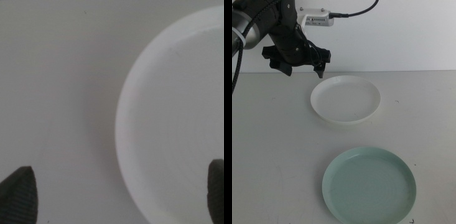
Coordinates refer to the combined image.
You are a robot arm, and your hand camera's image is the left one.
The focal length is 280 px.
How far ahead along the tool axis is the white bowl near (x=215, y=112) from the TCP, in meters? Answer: 0.113 meters
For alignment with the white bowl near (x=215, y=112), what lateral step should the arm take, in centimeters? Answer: Right: 7.7 centimeters
